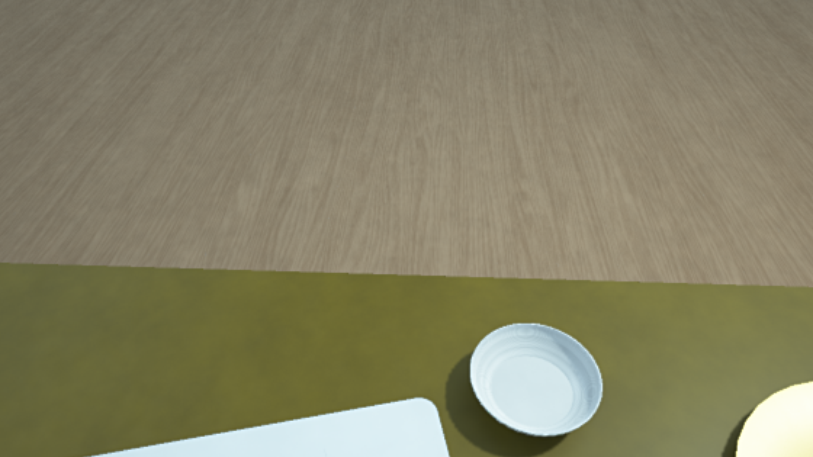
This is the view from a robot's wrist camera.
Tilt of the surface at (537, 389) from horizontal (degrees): 0
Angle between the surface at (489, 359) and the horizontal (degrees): 45
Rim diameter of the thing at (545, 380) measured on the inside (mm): 106
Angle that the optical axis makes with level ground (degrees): 42
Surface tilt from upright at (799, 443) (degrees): 74
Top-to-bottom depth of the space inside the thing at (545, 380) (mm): 23
